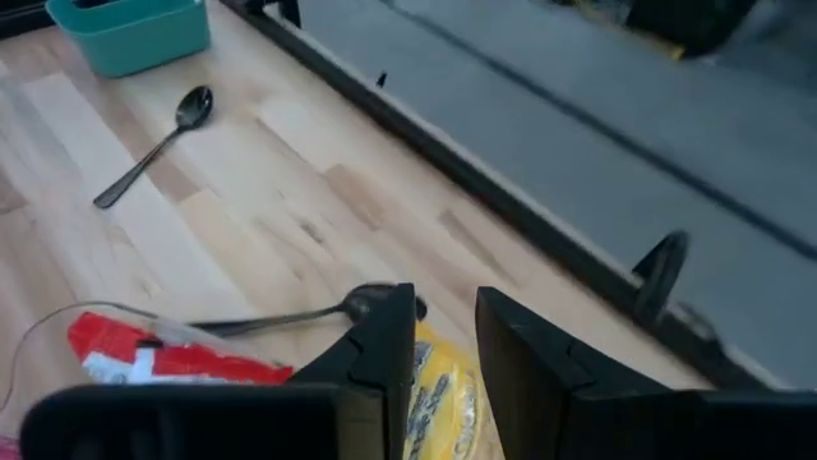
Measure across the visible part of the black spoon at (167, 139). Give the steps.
Actual size ≈ 16.1 cm
Endpoints: (107, 207), (211, 91)
Apparent size = √((211 − 107)² + (207 − 91)²) = 156 px
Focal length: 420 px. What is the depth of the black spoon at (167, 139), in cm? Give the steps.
Distance from the camera = focal length × actual size ÷ apparent size = 420 × 16.1 ÷ 156 = 43.3 cm
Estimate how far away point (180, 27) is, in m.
0.491
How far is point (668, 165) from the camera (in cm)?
174.1
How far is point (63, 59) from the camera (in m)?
0.502
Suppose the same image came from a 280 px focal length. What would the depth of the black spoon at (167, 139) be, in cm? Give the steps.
Distance from the camera = focal length × actual size ÷ apparent size = 280 × 16.1 ÷ 156 = 28.9 cm
